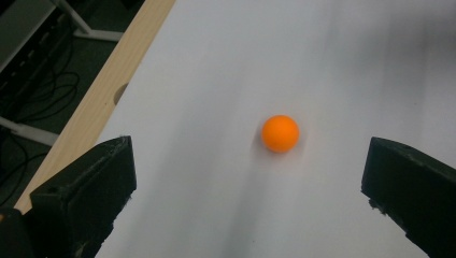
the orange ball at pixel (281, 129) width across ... 4 cm
